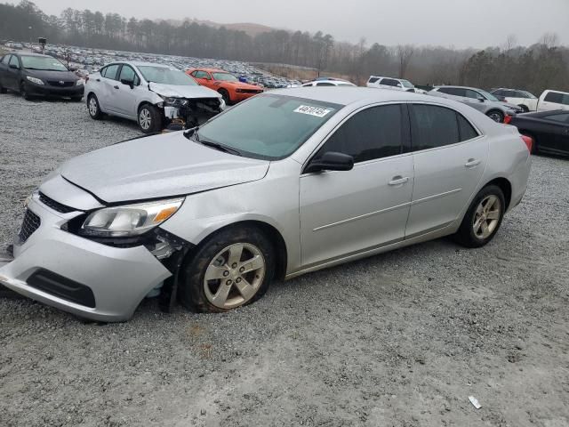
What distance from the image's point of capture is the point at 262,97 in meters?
4.32

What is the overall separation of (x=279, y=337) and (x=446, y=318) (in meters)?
1.29

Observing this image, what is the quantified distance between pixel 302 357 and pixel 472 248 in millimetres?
2770

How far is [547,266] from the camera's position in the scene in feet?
15.1

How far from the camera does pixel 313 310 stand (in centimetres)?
341

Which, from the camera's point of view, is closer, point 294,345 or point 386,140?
point 294,345

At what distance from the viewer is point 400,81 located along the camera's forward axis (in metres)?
29.2

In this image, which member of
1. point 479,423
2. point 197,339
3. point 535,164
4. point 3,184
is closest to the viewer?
point 479,423

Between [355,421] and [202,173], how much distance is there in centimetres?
175

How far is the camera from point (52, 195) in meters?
2.95

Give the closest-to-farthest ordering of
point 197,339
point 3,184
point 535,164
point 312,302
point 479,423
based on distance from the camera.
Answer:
point 479,423, point 197,339, point 312,302, point 3,184, point 535,164

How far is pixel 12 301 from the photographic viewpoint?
3113mm

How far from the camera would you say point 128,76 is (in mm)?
11016

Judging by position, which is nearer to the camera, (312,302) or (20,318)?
(20,318)

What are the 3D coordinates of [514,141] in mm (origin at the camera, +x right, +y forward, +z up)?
(2401, 4902, 748)

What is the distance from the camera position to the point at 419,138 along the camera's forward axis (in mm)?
4059

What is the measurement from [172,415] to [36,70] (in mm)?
15000

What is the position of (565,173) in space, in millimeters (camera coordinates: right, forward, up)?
(6146, 10250, 864)

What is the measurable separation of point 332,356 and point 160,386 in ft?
3.38

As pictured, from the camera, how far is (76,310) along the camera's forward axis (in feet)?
8.98

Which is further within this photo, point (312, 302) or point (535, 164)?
point (535, 164)

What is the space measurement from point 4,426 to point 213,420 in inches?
37.2

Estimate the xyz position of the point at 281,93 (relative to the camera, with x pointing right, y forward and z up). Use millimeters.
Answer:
(-28, 4273, 1089)
